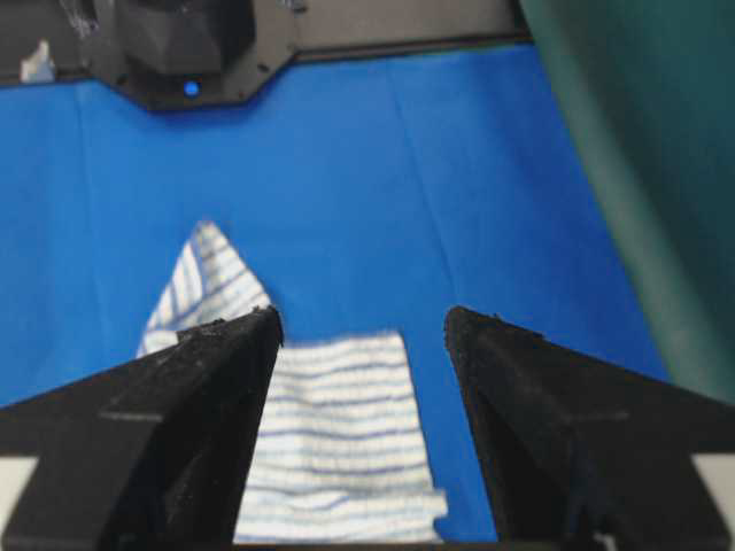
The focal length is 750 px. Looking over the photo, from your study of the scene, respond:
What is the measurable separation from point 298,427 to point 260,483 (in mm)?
45

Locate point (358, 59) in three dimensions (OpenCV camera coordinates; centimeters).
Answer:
(-0.4, -19.0, 62.6)

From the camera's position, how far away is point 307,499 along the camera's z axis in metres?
0.508

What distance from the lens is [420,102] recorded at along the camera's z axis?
2.029ft

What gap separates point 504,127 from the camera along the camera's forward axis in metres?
0.620

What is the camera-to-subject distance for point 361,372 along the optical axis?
0.533 meters

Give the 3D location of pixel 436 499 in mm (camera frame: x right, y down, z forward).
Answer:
(51, 146, 510)

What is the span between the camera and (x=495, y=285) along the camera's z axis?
1.911 feet

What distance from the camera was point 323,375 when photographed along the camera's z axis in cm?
53.0

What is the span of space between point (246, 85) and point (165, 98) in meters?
0.063

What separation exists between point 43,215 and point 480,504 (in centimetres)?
38.0

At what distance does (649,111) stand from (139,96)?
381 millimetres

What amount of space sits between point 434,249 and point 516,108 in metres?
0.147

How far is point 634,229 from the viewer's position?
565mm

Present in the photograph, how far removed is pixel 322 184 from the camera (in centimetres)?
58.5

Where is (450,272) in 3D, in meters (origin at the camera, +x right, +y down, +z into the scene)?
(0.068, -0.010, 0.583)

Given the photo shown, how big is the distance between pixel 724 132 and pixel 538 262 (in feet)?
0.554

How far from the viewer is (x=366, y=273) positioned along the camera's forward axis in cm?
57.1
